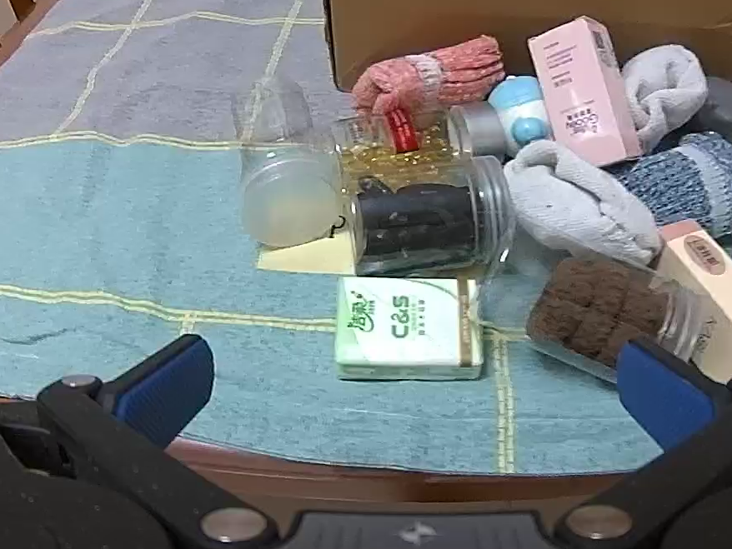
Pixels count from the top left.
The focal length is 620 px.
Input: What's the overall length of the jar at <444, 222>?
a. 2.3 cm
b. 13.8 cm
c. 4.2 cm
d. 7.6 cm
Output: d
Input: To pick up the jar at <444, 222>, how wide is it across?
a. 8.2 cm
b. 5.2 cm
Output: b
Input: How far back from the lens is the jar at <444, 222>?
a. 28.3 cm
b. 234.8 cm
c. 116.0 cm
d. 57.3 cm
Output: a
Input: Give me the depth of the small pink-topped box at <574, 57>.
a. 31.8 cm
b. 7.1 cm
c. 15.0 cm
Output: a
